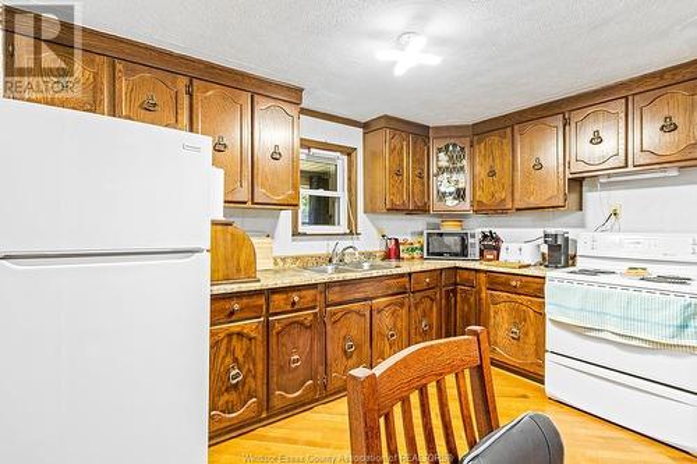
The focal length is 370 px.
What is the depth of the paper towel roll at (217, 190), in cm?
209.5
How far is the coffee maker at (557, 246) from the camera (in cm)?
299.6
